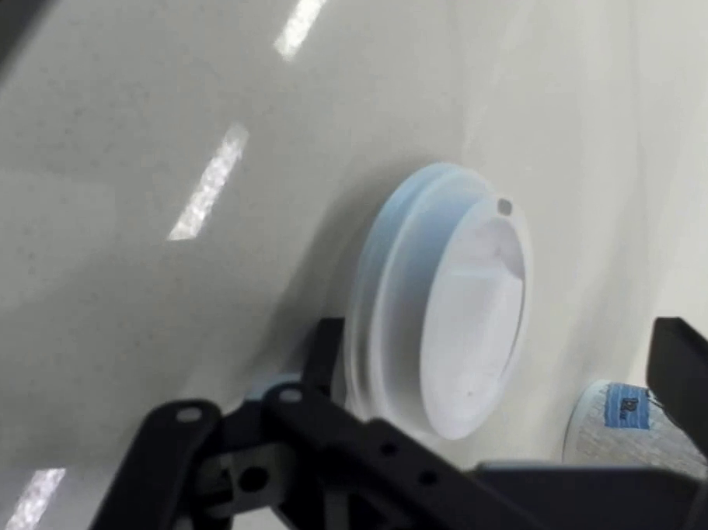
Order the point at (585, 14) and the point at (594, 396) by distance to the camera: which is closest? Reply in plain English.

The point at (585, 14) is the nearer one.

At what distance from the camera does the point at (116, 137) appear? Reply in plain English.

115 millimeters or so.

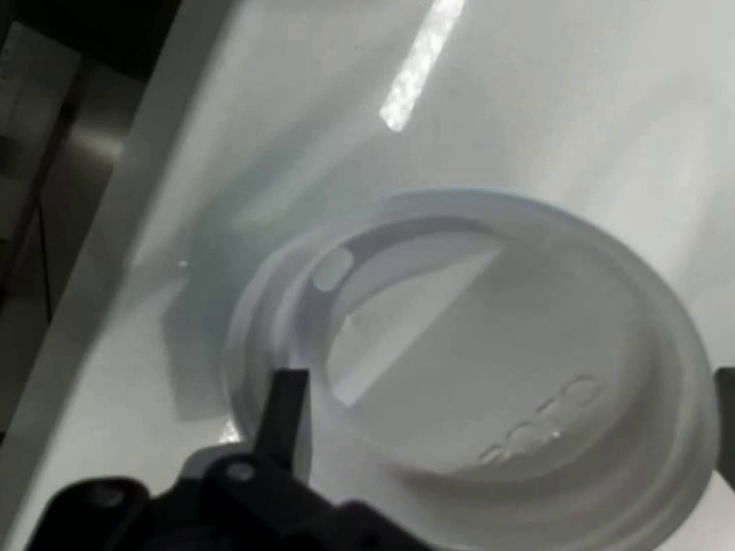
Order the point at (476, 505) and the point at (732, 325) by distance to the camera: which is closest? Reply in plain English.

The point at (476, 505) is the nearer one.

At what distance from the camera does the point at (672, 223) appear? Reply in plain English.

197 millimeters or so.

